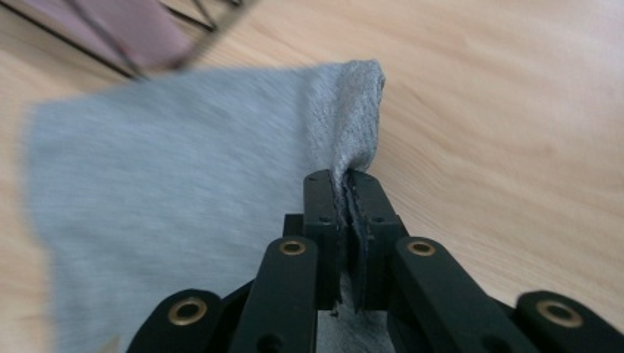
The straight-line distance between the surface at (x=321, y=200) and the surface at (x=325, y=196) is 0.3cm.
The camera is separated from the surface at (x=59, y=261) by 16.9cm.
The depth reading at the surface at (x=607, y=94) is 20.6cm.
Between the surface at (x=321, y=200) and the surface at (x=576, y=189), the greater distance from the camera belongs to the surface at (x=576, y=189).
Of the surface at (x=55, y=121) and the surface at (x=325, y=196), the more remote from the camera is the surface at (x=55, y=121).
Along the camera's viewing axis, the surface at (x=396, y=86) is 21.1cm out.
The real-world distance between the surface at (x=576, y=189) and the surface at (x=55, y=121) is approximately 32.0cm.
